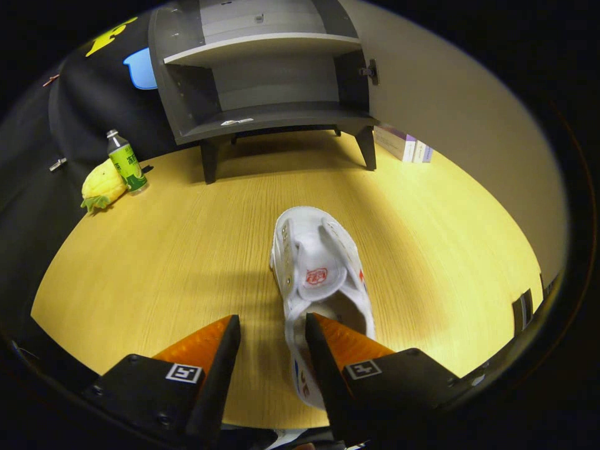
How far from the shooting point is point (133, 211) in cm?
33.6

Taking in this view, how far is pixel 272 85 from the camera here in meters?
0.429

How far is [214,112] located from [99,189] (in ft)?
1.254

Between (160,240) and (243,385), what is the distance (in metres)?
0.260

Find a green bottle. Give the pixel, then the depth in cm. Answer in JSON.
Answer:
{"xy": [127, 162], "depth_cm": 32.7}

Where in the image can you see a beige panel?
(467, 112)

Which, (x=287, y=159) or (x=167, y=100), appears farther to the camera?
(x=287, y=159)

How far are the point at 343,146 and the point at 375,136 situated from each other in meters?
0.114

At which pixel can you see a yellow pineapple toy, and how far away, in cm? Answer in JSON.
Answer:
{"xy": [101, 185], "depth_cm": 32.6}

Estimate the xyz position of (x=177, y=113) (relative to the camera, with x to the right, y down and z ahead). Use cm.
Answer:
(-19.9, -22.7, 25.6)

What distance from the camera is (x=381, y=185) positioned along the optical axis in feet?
1.141

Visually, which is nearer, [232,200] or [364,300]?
[364,300]

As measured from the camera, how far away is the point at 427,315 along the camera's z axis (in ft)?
0.542

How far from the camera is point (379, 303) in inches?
7.20

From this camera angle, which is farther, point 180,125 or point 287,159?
point 287,159

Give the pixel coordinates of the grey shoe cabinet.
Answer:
(267, 75)

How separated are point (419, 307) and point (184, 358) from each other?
0.214 metres

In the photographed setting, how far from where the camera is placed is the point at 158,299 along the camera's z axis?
0.186 metres

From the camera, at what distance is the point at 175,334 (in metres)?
0.154

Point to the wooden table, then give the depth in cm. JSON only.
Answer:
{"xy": [167, 262], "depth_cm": 23.0}

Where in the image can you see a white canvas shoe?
(319, 262)

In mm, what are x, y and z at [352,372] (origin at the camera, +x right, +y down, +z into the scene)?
(25, 70, 62)

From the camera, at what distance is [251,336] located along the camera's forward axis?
161 mm
